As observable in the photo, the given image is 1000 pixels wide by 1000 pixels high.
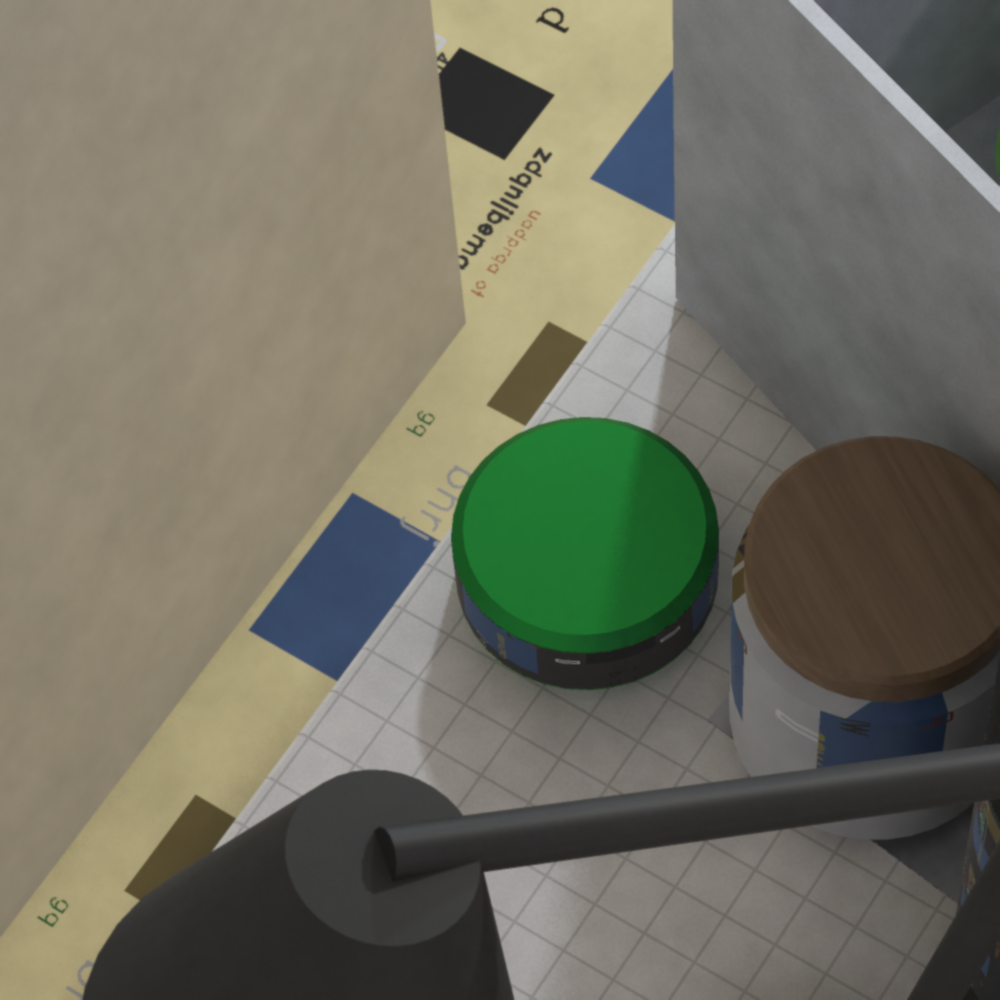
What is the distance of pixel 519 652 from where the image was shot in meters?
1.10

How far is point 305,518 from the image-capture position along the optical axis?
6.122ft

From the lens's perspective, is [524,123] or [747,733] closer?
[747,733]

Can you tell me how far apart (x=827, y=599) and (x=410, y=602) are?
17.9 centimetres

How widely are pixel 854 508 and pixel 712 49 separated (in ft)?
0.47

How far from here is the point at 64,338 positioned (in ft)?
4.96

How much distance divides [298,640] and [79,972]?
0.698ft

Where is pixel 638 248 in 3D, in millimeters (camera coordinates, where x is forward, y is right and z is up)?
(1957, 78, 141)

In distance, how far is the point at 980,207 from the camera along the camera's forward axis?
942 mm

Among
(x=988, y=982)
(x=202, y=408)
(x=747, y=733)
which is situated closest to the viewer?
(x=988, y=982)

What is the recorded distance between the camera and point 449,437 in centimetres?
190.3

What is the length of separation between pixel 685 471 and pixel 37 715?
64.3 cm

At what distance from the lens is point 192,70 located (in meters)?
1.50

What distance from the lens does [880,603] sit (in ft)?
3.29

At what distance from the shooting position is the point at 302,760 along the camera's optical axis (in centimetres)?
110.9

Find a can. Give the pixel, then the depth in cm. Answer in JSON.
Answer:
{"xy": [586, 553], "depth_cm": 110.0}

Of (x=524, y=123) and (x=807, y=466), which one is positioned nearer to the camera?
(x=807, y=466)

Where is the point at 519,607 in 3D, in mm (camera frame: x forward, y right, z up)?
(1092, 6, -34)
